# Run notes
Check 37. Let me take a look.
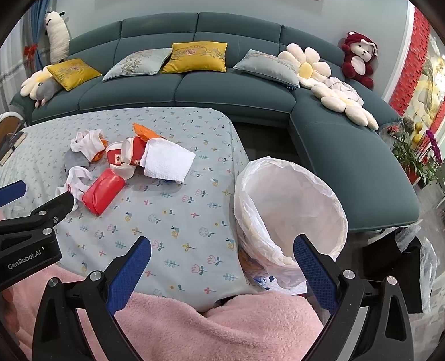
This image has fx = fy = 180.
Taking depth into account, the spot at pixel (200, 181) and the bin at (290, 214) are 286 mm apart.
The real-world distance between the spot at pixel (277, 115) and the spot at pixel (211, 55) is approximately 586 mm.
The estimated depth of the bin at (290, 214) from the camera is 483 mm.
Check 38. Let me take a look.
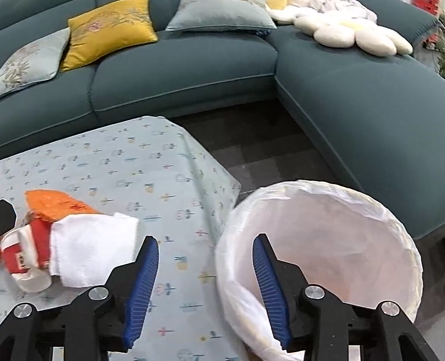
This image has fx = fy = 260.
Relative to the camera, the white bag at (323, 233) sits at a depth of 401 mm.
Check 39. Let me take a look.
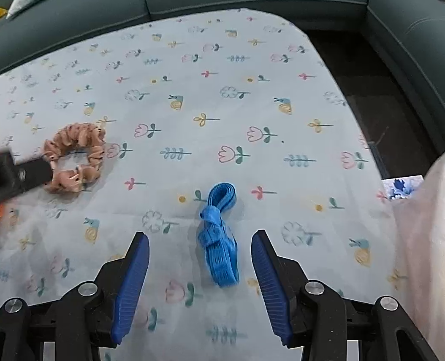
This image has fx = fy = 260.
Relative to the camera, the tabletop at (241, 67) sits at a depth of 249 mm.
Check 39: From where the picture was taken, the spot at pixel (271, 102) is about 223 mm away.
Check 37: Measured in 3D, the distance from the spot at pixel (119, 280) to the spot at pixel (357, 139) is 970 mm.
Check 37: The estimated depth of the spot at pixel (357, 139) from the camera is 671 mm.
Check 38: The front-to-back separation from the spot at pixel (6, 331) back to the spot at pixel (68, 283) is 193 mm.
